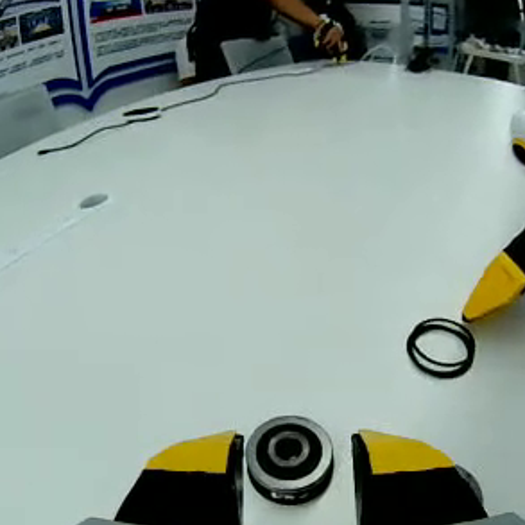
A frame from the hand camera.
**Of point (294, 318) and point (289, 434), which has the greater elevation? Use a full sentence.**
Of point (294, 318) and point (289, 434), point (289, 434) is higher.

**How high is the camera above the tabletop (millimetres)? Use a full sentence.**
The camera is 187 millimetres above the tabletop.

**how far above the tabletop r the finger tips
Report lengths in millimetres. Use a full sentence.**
To bring its tips level with the tabletop, the hand must descend 72 millimetres.

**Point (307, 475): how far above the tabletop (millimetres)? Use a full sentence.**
Measured up from the tabletop, point (307, 475) is at 18 millimetres.

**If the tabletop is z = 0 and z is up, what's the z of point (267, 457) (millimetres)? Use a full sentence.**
Point (267, 457) is 19 millimetres above the tabletop.

